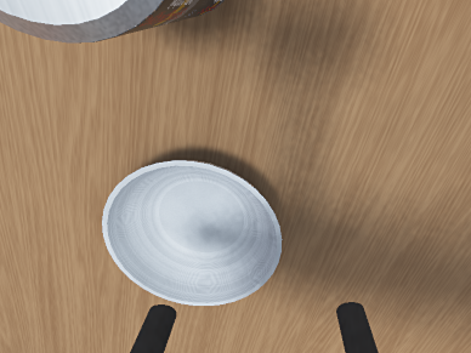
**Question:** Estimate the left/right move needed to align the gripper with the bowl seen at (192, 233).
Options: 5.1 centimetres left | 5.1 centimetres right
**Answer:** 5.1 centimetres left

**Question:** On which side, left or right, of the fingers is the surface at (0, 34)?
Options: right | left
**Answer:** left

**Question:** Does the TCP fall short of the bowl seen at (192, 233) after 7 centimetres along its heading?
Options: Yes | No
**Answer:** Yes

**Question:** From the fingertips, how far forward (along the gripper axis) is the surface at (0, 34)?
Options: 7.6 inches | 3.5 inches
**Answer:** 3.5 inches

